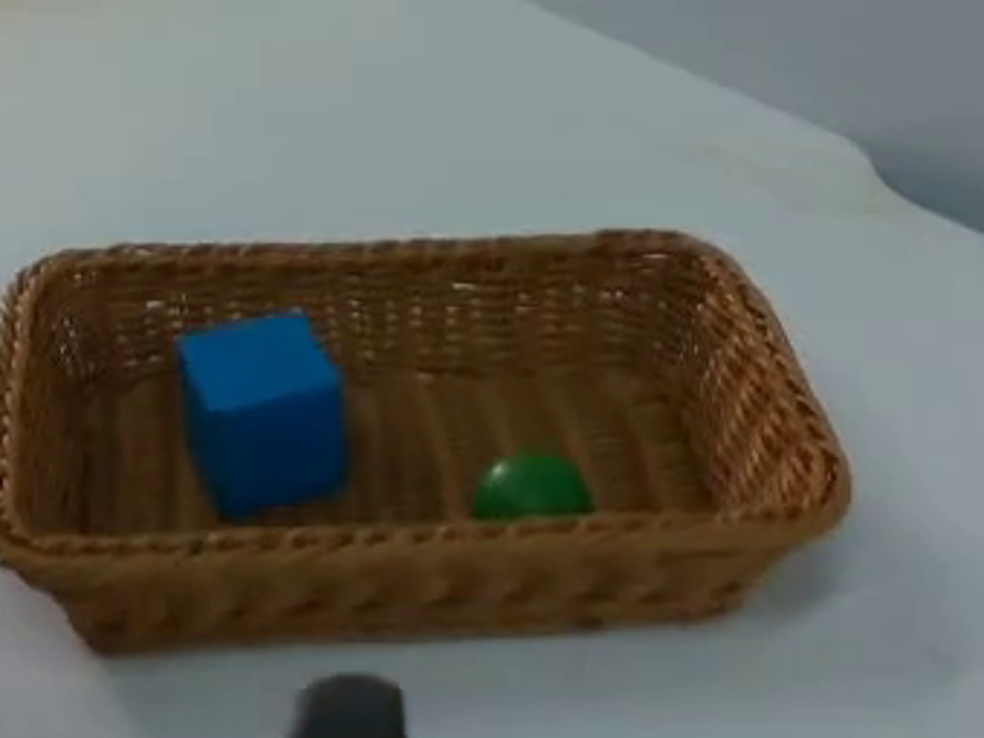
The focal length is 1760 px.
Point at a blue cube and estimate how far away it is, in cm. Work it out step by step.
Position in the image: (267, 403)
Edges: (242, 323), (286, 500)
Apparent size = √((286 − 242)² + (500 − 323)²) = 182 px
Real size ≈ 6.8 cm
Distance = focal length × real size / apparent size = 1760 × 6.8 / 182 = 65.8 cm
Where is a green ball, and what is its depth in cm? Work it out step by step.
Position in the image: (522, 487)
Edges: (478, 487), (586, 487)
Apparent size = 586 − 478 = 108 px
Real size ≈ 3.7 cm
Distance = focal length × real size / apparent size = 1760 × 3.7 / 108 = 60.3 cm
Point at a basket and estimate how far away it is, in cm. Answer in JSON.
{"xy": [620, 351], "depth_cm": 73.0}
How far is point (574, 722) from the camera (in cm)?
59.3
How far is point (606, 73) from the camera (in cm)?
97.1
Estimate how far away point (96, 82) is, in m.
0.960
